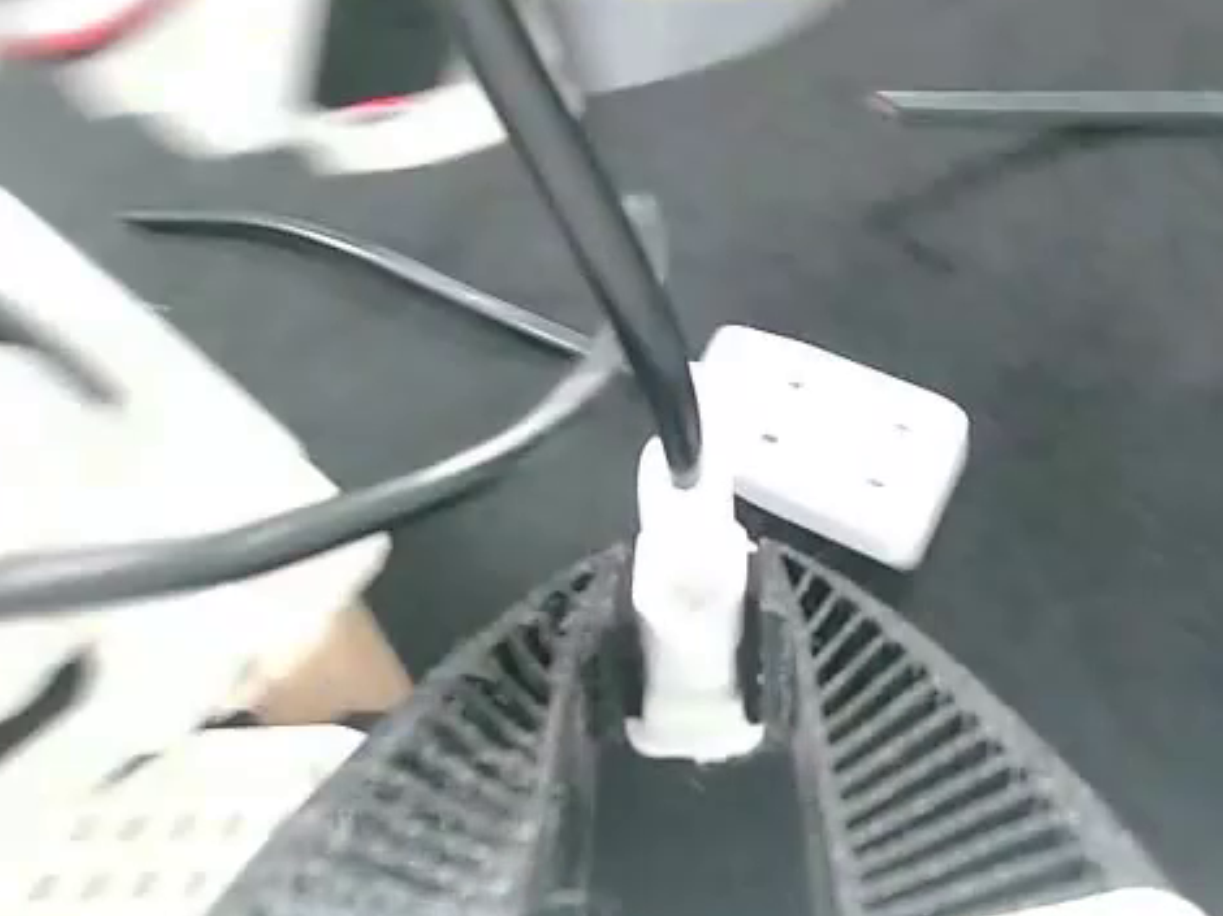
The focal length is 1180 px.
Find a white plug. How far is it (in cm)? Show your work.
Location: (688, 659)
Edges: (633, 563), (748, 563)
Apparent size = 748 - 633 = 115 px
Physical size: about 1.2 cm
Depth = focal length * physical size / apparent size = 1180 * 1.2 / 115 = 12.3 cm
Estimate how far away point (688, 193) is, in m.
0.26
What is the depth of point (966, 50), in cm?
27.1
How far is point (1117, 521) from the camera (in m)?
0.23
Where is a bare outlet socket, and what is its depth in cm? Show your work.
Location: (833, 443)
Edges: (787, 518), (852, 362)
Apparent size = sqrt((852 - 787)^2 + (518 - 362)^2) = 169 px
Physical size: about 3.2 cm
Depth = focal length * physical size / apparent size = 1180 * 3.2 / 169 = 22.3 cm
